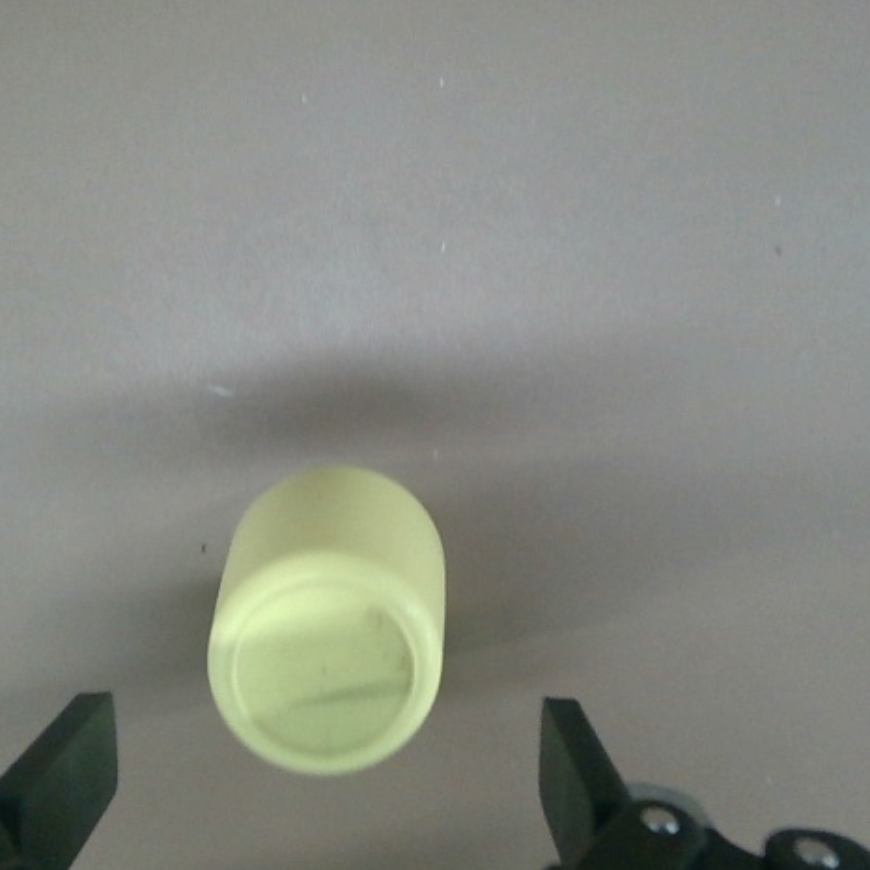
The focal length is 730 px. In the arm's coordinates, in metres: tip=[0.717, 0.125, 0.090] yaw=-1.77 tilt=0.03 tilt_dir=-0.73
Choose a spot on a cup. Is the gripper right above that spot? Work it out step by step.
Cup: at (331, 645)
Where the gripper would land: (337, 696)
Offset right in the image ≈ -0.002 m
Offset up in the image ≈ 0.013 m
Image right, in the arm's axes = (cos(yaw), sin(yaw)) = (cos(-1.77), sin(-1.77)) = (-0.198, -0.980)
Image up, in the arm's axes = (-sin(yaw), cos(yaw)) = (0.980, -0.198)
Move = offset right × image right + offset up × image up = -0.002 × (-0.198, -0.980) + 0.013 × (0.980, -0.198) = (0.013, -0.001) m
Target = tip + move = (0.717, 0.125) + (0.013, -0.001) = (0.730, 0.124) m
Distance to move = √(0.013² + (-0.001)²) = 0.013 m
Lined up (within 0.02 m)? 0.013 < 0.02, so yes
